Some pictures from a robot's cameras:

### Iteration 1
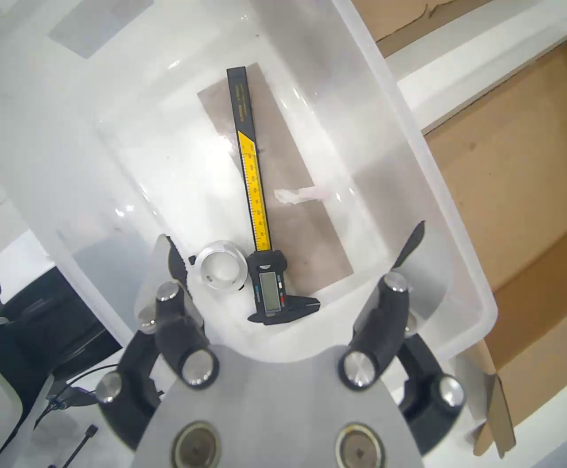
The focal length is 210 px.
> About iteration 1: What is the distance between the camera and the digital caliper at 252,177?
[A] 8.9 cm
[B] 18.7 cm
B
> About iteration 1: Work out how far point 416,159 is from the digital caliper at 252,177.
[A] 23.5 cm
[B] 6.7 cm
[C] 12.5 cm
C

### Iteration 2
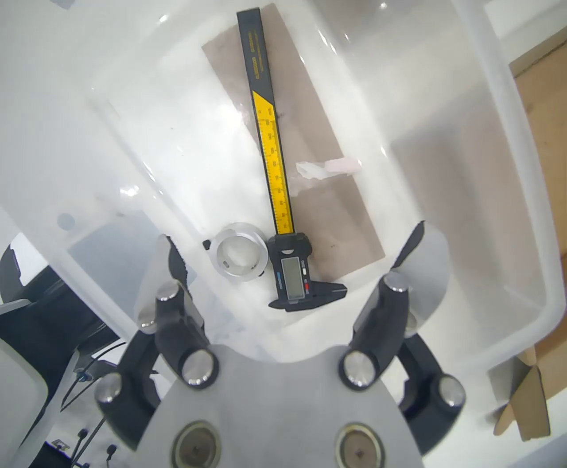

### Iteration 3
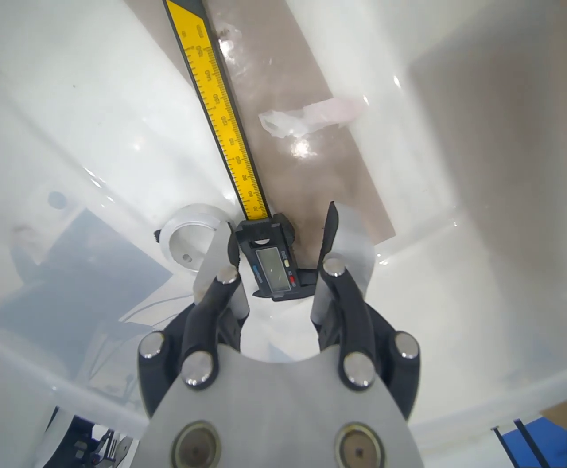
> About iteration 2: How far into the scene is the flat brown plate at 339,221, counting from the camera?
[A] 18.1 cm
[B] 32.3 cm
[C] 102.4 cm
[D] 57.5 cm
A

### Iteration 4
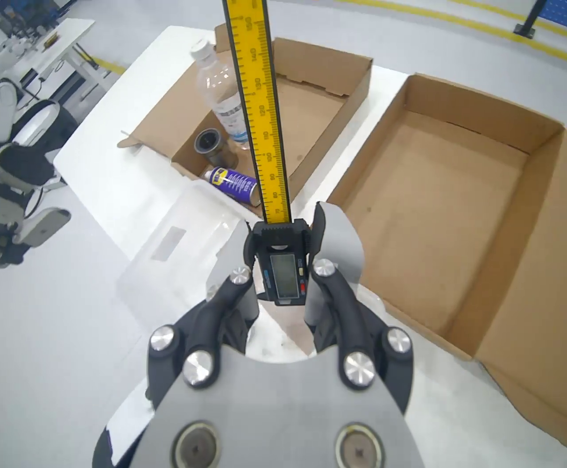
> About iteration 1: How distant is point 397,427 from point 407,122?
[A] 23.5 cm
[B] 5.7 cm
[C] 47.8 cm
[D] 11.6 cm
D
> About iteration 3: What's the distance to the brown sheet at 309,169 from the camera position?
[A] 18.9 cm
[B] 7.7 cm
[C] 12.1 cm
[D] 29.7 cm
C
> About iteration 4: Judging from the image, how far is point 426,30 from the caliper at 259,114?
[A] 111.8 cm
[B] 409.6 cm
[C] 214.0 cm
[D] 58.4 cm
C
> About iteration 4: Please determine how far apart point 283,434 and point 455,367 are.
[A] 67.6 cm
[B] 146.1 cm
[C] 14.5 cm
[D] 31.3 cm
D
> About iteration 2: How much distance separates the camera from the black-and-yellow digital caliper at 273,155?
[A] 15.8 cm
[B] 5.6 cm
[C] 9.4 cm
A
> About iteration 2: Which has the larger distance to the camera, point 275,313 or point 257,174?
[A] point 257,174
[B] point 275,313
B
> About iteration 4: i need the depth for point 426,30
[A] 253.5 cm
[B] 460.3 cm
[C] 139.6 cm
C
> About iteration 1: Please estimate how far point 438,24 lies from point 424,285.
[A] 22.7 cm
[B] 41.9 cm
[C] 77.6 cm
A
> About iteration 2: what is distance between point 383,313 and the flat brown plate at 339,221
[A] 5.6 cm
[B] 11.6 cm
B
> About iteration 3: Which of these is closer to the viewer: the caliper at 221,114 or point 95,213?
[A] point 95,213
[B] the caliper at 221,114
B
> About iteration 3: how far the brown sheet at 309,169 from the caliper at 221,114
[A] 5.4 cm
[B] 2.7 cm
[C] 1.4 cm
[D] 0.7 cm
A
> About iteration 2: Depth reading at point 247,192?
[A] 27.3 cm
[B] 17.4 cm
B
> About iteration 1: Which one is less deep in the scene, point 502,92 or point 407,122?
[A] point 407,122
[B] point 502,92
A
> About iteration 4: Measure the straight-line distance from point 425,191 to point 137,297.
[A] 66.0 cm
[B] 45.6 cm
B
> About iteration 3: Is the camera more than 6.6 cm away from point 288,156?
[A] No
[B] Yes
B
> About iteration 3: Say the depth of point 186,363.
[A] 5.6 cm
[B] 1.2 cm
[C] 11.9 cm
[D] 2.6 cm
A
